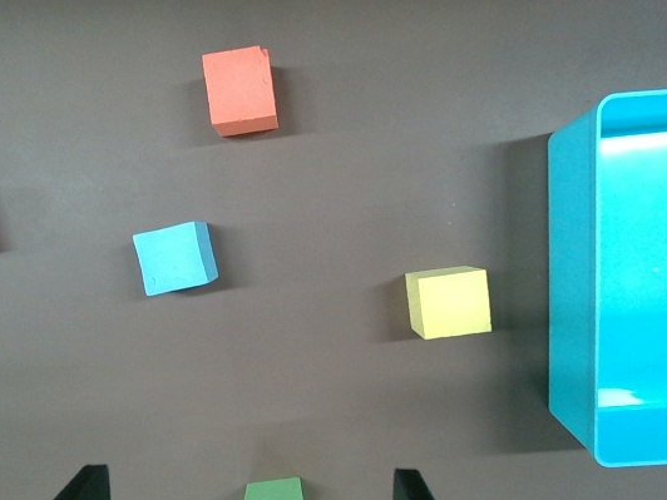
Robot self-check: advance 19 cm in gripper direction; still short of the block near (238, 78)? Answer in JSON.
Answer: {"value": true}
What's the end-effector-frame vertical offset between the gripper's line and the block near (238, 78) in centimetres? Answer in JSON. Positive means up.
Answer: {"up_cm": 23.0}
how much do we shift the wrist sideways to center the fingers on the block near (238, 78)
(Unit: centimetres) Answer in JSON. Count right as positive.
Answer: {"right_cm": -3.1}
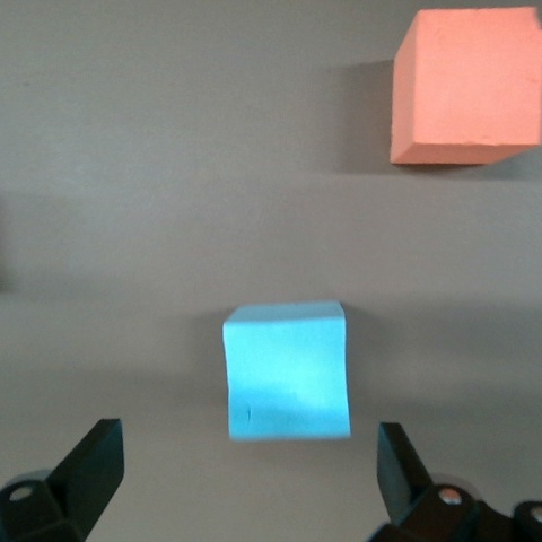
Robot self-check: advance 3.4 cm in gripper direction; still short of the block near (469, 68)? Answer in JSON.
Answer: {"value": true}
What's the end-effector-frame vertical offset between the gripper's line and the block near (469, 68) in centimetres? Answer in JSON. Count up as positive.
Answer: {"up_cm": 15.1}
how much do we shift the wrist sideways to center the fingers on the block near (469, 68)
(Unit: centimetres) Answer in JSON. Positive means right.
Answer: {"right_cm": 9.9}
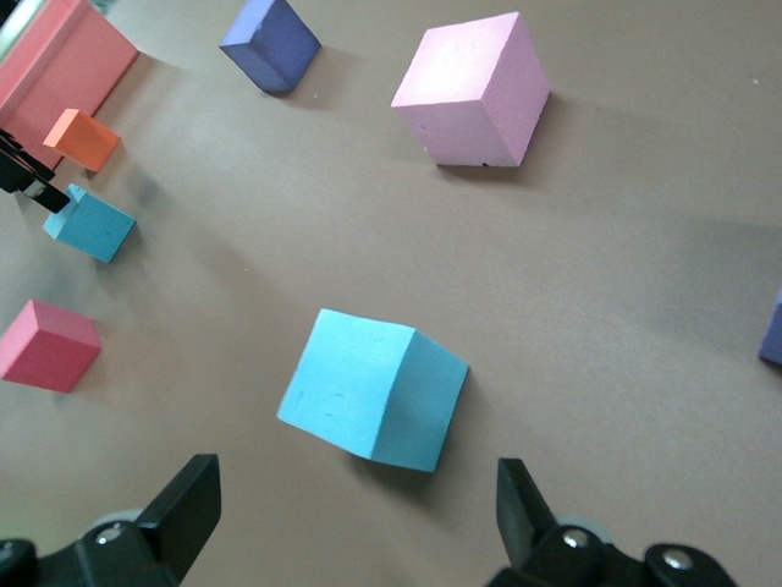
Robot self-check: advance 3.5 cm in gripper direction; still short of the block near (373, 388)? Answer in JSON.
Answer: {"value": true}
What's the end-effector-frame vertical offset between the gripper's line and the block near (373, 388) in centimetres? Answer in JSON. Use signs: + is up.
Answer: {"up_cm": 1.2}
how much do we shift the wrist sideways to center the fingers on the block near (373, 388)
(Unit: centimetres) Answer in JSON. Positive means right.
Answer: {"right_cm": 0.2}
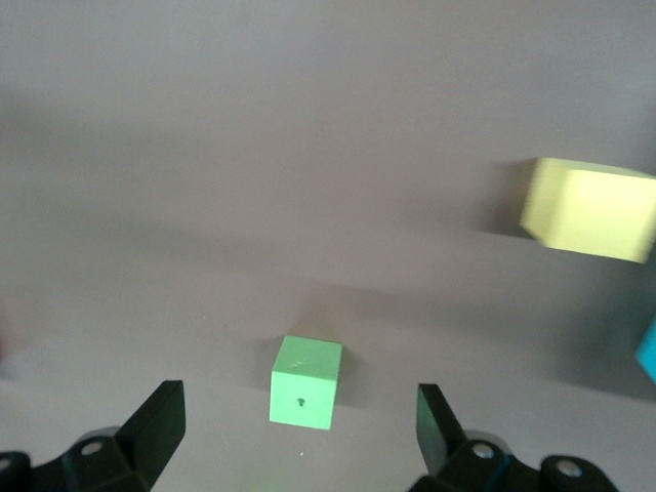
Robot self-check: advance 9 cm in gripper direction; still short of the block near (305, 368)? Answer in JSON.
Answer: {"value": true}
